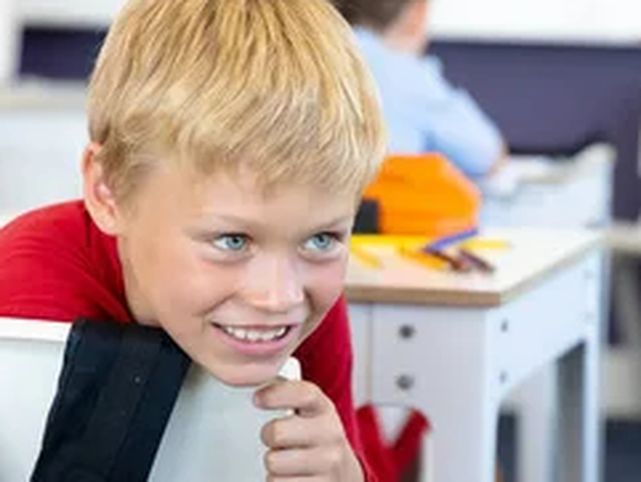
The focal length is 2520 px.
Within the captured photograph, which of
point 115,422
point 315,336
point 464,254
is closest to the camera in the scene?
point 115,422

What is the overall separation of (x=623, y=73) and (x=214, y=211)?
468 centimetres

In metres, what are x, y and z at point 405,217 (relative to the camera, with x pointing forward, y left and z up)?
(2.85, -0.10, 0.03)

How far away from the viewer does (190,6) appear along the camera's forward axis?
1682 mm

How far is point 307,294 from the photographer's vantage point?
5.49 feet

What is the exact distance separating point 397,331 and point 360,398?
0.09m

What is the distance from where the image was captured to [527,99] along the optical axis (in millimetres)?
6286

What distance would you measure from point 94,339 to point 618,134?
15.8 feet

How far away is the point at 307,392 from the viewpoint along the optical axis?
1581mm

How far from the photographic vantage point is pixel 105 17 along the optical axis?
20.9 feet

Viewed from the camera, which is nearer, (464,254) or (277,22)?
(277,22)

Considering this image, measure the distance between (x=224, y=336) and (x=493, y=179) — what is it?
2.13 metres

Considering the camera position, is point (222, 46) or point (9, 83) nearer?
point (222, 46)

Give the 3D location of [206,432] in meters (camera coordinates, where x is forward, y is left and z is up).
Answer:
(1.59, 0.07, -0.12)

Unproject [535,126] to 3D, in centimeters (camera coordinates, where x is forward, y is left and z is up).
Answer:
(629, -54, 29)

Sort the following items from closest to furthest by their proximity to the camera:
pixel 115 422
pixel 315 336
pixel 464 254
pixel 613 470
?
1. pixel 115 422
2. pixel 315 336
3. pixel 464 254
4. pixel 613 470

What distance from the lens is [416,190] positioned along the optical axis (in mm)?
2847

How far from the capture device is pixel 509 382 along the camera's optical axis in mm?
2498

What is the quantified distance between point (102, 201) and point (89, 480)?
0.28 metres

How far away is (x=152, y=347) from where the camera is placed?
5.09 feet

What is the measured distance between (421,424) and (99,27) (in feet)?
10.7

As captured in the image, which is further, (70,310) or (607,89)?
(607,89)

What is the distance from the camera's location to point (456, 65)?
20.6 ft
